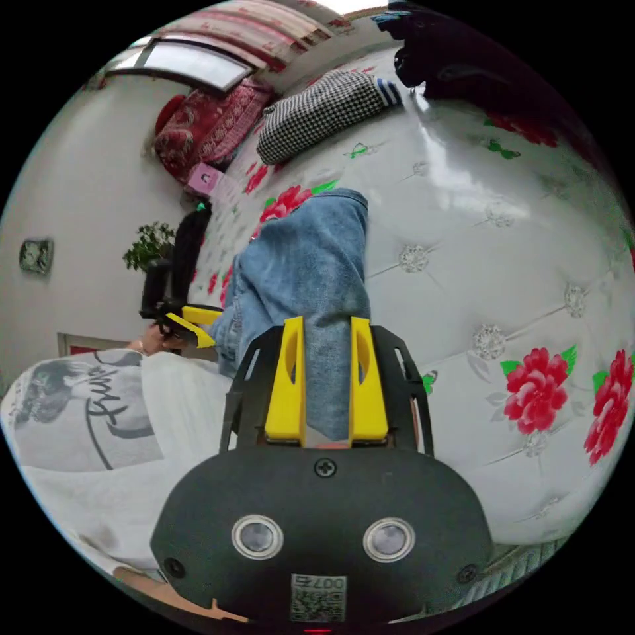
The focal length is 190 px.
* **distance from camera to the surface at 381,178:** 23 centimetres.
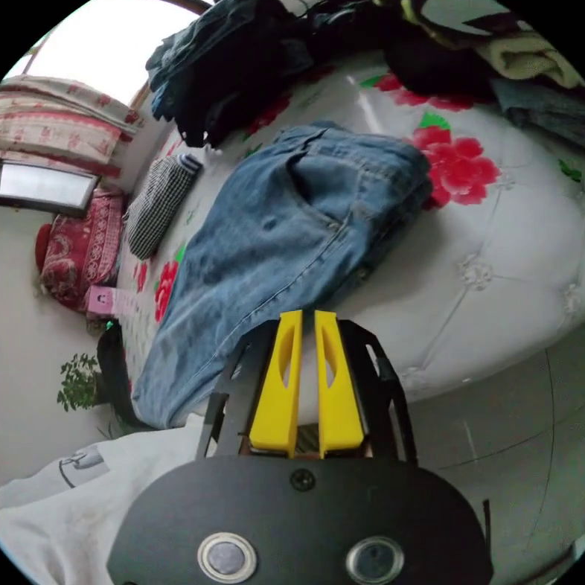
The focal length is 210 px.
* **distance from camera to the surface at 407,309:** 19 centimetres.
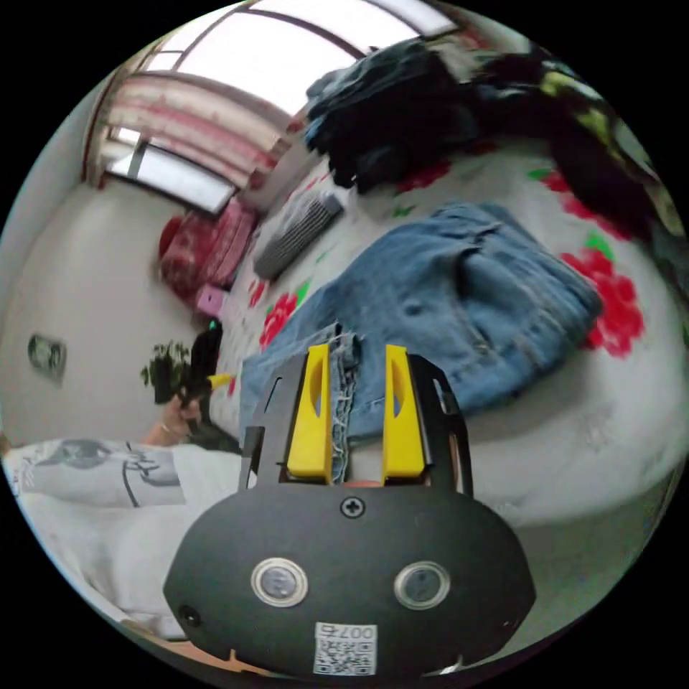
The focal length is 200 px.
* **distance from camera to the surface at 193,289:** 150 centimetres.
